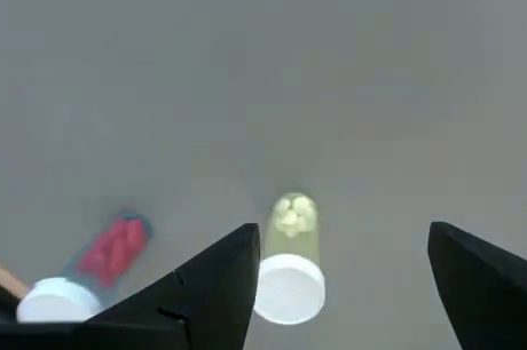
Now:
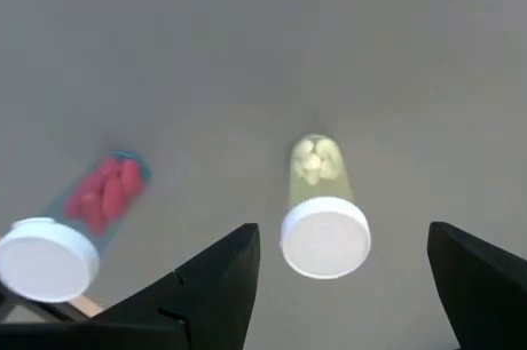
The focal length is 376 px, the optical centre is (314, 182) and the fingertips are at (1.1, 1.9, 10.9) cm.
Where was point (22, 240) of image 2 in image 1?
[41, 297]
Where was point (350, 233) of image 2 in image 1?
[307, 287]
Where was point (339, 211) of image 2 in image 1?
[299, 268]
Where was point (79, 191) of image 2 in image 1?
[90, 252]
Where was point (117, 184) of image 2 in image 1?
[123, 243]
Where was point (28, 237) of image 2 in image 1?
[46, 294]
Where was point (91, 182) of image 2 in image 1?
[100, 243]
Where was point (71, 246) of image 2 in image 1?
[80, 302]
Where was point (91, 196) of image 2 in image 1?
[99, 255]
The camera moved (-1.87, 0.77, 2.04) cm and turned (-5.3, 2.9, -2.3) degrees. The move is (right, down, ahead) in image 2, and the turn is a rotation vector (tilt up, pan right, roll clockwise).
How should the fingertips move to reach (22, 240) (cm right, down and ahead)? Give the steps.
Match in image 1: (41, 297)
Lens distortion: small, but the shift is too small to rely on once the turn is undone
Estimated depth ≈ 10.1 cm
Right of the camera ≈ -8.0 cm
Down from the camera ≈ 1.6 cm
From the fingertips = (right, down, depth) - fingertips = (-8.0, 1.6, 10.1) - (1.1, 1.9, 10.9) = (-9.1, -0.3, -0.8) cm
Is that point where the fingertips would close? no
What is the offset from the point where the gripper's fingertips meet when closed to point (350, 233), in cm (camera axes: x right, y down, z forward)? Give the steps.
Match in image 1: (307, 287)
Lens distortion: small
Corrected for the turn = (307, 287) rotated by (5.3, -2.9, 2.3) degrees = (285, 250)
Disparity in x = 285 - 350 = -65 px
Pixels from centre = 285 - 314 = -29 px
Depth = (focal length * move right - pixels from centre * move ahead) / disparity = (376 * (-1.87) - (-29) * 2.04) / (-65) = (-703.12 - (-59.16)) / (-65) = -643.96 / (-65) = 9.9 cm
Right of the camera = (x - centre x) * depth / focal length = (350 - 314) * 9.9 / 376 = 0.9 cm
Down from the camera = (y - centre y) * depth / focal length = (233 - 182) * 9.9 / 376 = 1.3 cm
From the fingertips = (right, down, depth) - fingertips = (0.9, 1.3, 9.9) - (1.1, 1.9, 10.9) = (-0.2, -0.6, -1.0) cm
Is that point where the fingertips would close? yes
